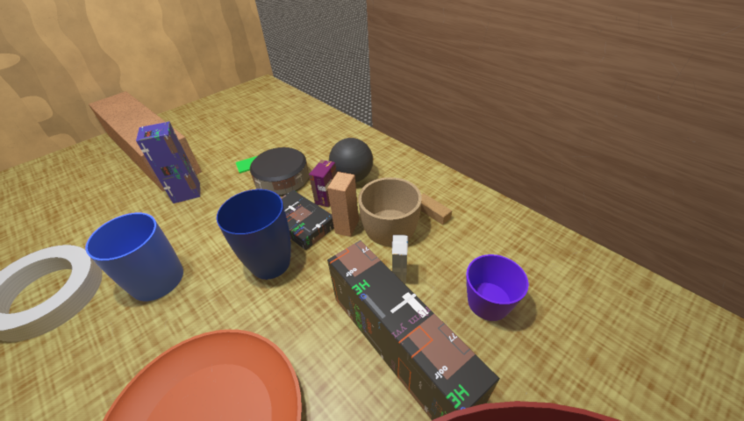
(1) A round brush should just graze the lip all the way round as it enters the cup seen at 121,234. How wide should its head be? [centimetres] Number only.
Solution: 6
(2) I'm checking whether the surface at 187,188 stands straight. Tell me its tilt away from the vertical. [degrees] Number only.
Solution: 0
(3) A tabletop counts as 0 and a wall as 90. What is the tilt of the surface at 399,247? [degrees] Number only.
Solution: 0
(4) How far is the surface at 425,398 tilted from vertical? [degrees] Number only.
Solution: 0
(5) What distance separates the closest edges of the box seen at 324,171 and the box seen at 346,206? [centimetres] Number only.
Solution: 3
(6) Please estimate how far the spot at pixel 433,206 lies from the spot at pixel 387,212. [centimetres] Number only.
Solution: 6
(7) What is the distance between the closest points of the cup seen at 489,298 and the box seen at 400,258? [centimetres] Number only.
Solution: 6
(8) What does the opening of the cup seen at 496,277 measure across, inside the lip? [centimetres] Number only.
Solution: 6
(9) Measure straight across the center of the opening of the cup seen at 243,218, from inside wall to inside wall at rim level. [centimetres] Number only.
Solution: 7
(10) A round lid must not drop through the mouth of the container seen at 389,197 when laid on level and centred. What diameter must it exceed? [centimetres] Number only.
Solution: 7
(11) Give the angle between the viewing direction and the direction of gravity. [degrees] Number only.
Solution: 46
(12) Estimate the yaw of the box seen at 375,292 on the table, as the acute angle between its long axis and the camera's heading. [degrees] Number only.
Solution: 35
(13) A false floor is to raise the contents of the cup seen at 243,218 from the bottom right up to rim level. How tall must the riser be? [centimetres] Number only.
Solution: 9
